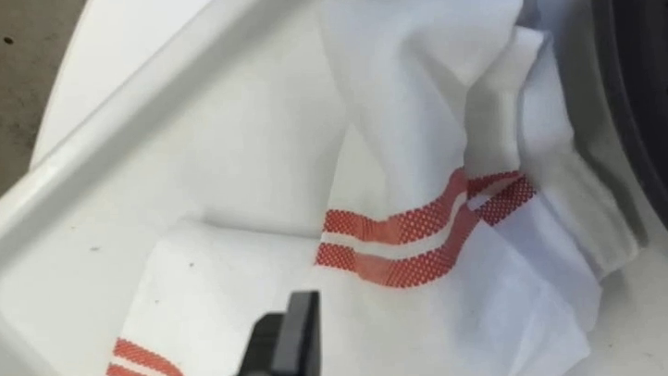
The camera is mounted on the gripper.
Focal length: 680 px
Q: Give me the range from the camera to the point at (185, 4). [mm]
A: approx. 307 mm
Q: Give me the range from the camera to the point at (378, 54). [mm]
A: approx. 225 mm
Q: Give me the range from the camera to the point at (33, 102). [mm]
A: approx. 1118 mm
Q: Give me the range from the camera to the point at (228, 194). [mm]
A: approx. 312 mm
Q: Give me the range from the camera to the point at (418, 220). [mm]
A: approx. 235 mm
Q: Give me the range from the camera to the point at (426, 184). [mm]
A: approx. 231 mm
